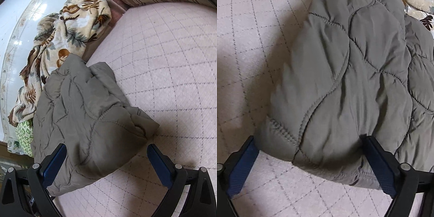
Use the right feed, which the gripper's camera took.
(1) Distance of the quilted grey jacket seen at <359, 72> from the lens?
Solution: 4.3 inches.
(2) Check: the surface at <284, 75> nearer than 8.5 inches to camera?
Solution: Yes.
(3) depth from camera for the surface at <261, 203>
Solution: 4.3 inches.
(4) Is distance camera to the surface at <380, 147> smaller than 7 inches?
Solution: Yes.
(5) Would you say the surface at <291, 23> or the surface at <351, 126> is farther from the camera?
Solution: The surface at <291, 23>.
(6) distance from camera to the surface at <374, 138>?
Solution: 4.1 inches.
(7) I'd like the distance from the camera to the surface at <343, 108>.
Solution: 3.9 inches.
